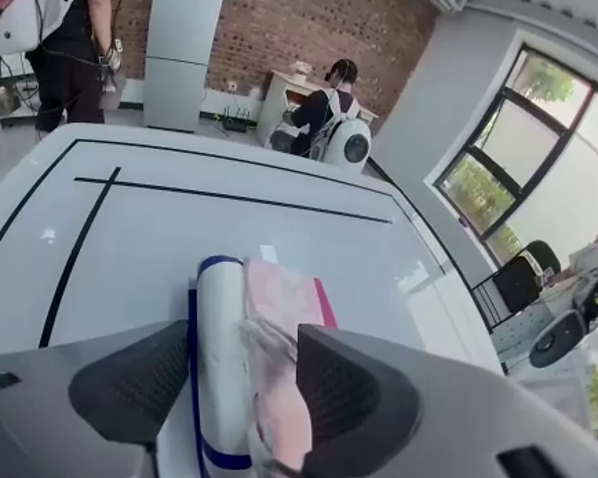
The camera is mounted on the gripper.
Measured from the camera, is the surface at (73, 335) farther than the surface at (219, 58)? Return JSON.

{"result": false}

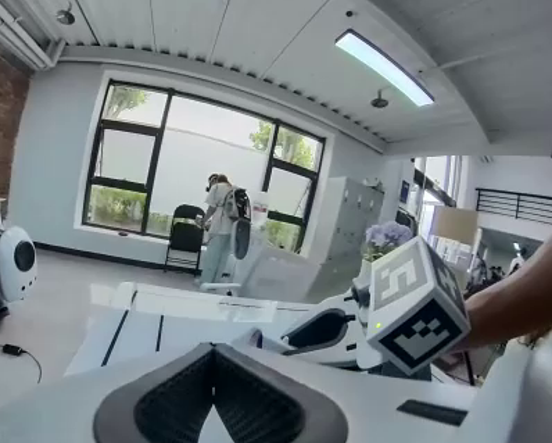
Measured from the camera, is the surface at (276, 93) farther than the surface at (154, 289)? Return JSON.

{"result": true}

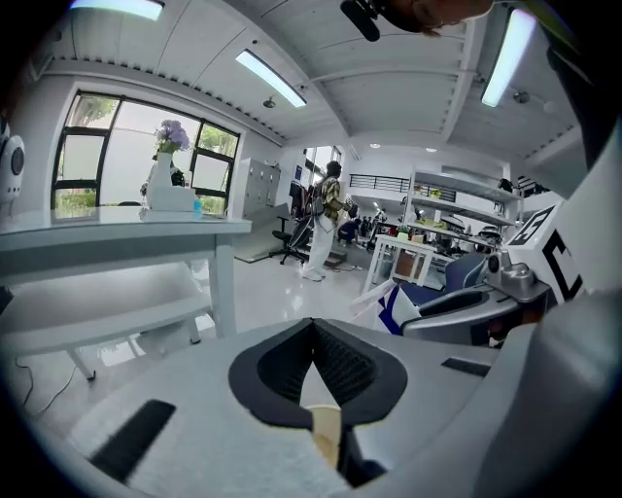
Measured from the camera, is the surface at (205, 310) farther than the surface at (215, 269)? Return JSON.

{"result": true}

